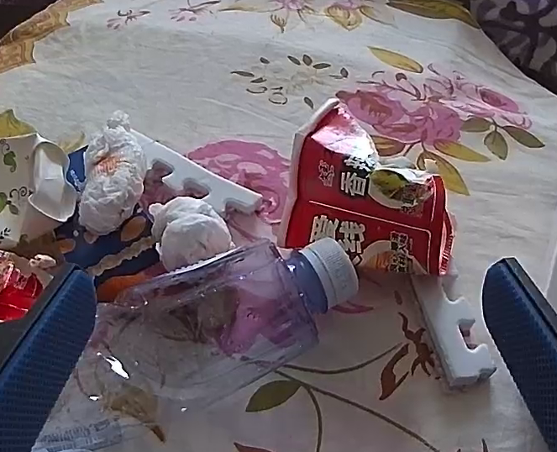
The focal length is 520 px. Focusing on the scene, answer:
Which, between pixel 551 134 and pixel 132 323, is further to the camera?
pixel 551 134

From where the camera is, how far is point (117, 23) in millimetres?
469

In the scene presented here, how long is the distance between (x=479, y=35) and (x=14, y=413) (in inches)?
20.04

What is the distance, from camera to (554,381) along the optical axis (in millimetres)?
80

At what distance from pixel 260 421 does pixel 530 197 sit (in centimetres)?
21.0

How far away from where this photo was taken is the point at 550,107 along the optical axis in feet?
1.266

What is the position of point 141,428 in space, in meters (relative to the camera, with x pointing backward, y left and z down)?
(-0.228, 0.064, 0.098)

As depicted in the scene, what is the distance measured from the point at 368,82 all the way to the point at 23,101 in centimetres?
29.7

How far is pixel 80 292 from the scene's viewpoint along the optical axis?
0.354ft

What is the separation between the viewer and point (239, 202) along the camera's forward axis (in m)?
0.306

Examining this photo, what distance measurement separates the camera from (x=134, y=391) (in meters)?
0.241

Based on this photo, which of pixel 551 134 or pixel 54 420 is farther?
pixel 551 134

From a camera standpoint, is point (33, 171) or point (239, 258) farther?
point (33, 171)

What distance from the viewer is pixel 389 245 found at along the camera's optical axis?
0.248 meters

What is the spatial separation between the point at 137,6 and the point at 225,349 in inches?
15.50

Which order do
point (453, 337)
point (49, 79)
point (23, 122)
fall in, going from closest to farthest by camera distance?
point (453, 337), point (23, 122), point (49, 79)

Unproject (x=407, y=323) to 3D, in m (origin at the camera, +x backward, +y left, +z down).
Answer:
(-0.257, -0.065, 0.051)

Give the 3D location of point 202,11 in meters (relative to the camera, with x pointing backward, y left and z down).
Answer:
(-0.470, 0.075, -0.207)

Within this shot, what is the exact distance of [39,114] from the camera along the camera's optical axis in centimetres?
39.4

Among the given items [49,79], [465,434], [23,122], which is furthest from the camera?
[49,79]

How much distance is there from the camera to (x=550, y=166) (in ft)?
1.037

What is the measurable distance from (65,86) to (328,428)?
1.164ft

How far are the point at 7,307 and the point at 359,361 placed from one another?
174 millimetres
